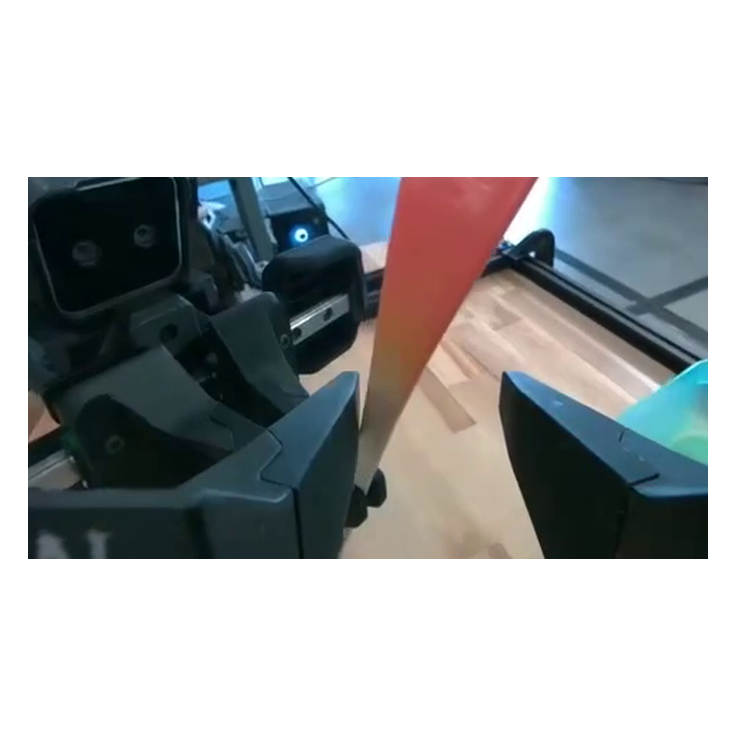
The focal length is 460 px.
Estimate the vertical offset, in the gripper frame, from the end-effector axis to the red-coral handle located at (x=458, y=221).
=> up by 4.6 cm
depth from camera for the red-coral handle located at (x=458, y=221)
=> around 6.4 cm
